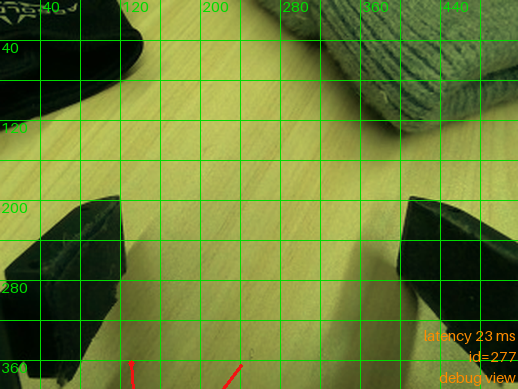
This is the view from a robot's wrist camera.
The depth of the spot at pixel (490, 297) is 2.7 in.
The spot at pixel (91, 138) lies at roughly 4.7 in from the camera.
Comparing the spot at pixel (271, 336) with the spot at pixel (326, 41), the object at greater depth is the spot at pixel (326, 41).
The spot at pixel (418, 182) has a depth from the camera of 4.8 in.
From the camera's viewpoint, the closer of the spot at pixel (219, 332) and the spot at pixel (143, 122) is the spot at pixel (219, 332).
